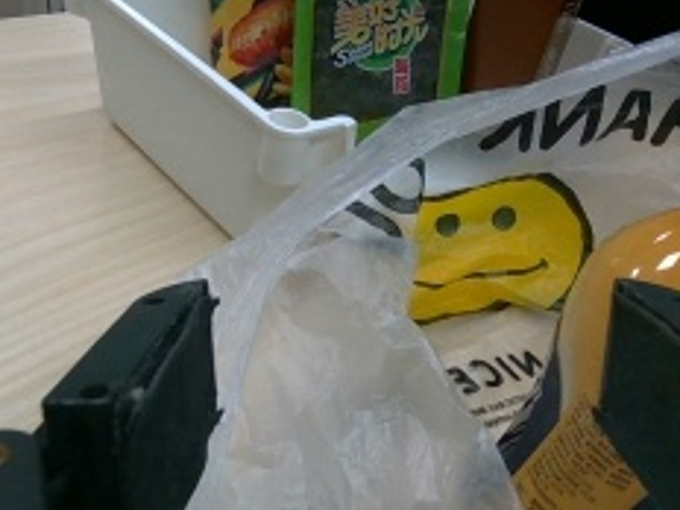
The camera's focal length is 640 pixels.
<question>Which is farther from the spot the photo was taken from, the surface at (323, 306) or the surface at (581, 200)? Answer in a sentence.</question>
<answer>The surface at (581, 200) sits farther back.</answer>
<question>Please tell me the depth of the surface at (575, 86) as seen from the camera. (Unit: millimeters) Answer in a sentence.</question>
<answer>It's 207mm away.</answer>
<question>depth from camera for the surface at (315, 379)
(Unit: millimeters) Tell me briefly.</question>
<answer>About 191mm.</answer>
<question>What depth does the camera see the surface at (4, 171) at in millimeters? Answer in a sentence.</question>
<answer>The camera is 320mm from the surface at (4, 171).</answer>
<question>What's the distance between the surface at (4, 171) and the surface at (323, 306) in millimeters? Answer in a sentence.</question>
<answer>They're about 210mm apart.</answer>
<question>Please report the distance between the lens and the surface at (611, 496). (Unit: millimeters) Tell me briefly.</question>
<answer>140mm from the camera.</answer>
